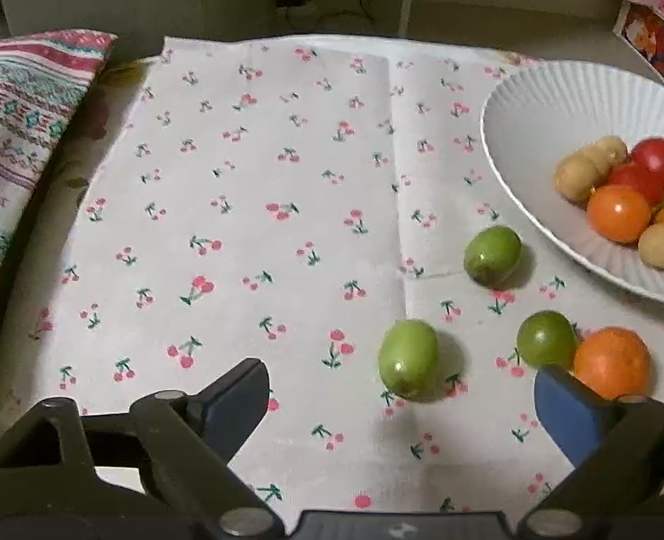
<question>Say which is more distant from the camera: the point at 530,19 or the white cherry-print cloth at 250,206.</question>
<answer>The point at 530,19.</answer>
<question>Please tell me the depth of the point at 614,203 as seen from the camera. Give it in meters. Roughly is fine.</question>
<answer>0.24 m.</answer>
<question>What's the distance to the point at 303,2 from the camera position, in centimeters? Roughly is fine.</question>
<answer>112 cm.</answer>
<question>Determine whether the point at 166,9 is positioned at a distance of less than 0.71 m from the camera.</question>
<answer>Yes.</answer>
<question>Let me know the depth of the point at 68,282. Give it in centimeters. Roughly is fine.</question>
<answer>25 cm.</answer>
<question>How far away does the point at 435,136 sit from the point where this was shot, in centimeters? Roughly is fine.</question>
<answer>32 cm.</answer>
